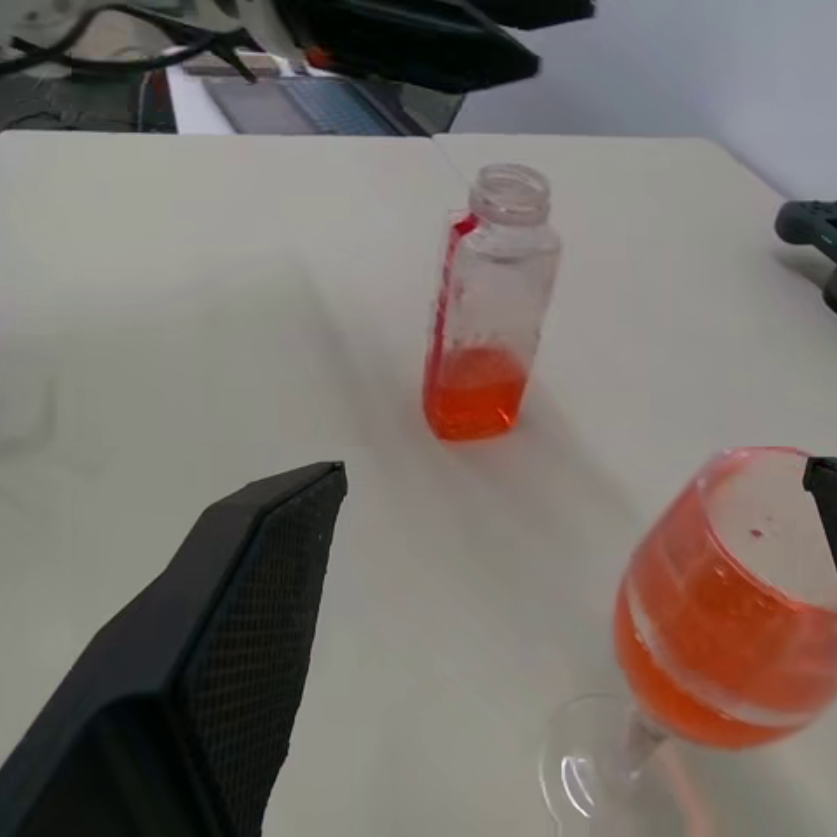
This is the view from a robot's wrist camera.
Edge to edge, the bottle near <482, 321> spans 2 in.
The actual distance between the drink near <728, 635> and the bottle near <482, 321> is close to 9 in.
The depth at the drink near <728, 635> is 7 in.
The span of the bottle near <482, 321> along its longest direction is 6 in.
